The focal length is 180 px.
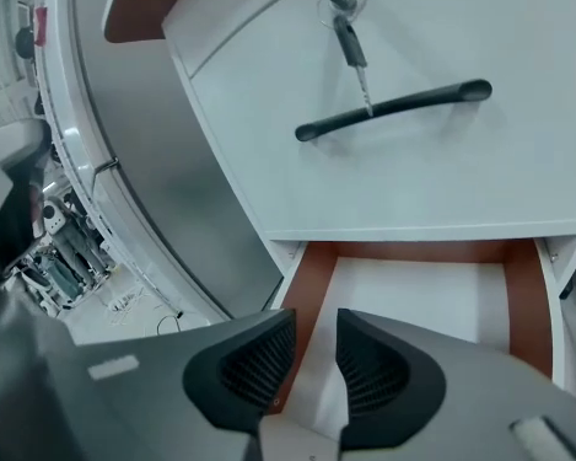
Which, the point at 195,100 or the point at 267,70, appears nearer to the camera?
the point at 267,70

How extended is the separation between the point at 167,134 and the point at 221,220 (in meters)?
0.300

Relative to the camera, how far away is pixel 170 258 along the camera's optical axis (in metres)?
0.455

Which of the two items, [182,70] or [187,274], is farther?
[187,274]

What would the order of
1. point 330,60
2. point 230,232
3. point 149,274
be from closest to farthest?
point 330,60 < point 230,232 < point 149,274

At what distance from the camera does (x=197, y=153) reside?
52.1cm

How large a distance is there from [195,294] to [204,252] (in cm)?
12.3

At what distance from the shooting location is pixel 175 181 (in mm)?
477

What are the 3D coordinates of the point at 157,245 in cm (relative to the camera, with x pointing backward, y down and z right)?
(-43.1, 3.8, -32.7)

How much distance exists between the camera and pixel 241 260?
652 millimetres

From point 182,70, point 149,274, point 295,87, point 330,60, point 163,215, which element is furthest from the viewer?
point 149,274

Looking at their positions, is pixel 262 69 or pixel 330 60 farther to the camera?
pixel 262 69

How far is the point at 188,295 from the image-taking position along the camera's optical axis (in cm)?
49.5

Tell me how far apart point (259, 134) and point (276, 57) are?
0.061 m

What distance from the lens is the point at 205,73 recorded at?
0.444 ft

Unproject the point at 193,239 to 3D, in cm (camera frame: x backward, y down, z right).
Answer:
(-52.0, 2.6, -27.3)

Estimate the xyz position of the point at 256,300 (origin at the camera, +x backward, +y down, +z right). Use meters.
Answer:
(-0.695, 0.267, -0.126)

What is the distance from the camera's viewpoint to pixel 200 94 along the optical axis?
5.97 inches

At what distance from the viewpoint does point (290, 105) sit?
0.384 ft

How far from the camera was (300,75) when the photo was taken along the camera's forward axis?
0.332 feet

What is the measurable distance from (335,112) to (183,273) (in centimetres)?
53.2

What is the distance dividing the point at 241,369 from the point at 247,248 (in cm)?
62.1

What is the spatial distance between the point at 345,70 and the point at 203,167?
1.806 feet
